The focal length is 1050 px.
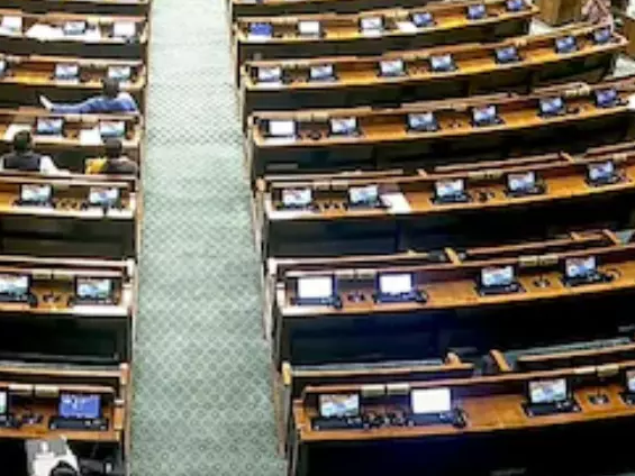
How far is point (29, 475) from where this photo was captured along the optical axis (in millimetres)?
6159

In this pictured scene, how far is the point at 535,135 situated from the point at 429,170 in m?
1.06

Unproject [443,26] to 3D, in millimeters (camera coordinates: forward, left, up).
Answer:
(11136, -1313, 2239)

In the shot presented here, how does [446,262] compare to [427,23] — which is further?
[427,23]

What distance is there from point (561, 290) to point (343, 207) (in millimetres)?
1720

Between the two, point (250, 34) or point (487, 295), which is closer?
point (487, 295)

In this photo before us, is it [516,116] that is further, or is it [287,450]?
[516,116]

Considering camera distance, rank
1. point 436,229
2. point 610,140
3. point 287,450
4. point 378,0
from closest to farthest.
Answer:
point 287,450 → point 436,229 → point 610,140 → point 378,0

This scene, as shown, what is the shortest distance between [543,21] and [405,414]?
7.62 meters

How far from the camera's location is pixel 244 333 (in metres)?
7.85

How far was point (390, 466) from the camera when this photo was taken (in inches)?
256

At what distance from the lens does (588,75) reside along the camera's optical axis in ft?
35.5

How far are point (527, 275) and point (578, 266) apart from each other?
0.34m

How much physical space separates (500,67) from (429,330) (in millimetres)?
3754

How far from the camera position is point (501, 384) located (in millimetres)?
6625

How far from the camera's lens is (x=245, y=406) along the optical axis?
287 inches

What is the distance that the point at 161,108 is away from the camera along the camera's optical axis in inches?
409

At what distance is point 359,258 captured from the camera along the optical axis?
755 centimetres

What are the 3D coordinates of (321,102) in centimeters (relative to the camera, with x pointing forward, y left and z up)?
(993, -4, 128)

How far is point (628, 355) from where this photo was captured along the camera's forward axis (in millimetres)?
6861

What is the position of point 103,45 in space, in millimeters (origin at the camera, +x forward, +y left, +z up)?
(10397, 2173, 1962)

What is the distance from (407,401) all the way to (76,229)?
2.93 metres

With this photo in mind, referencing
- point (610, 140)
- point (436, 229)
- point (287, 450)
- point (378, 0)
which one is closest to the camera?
point (287, 450)
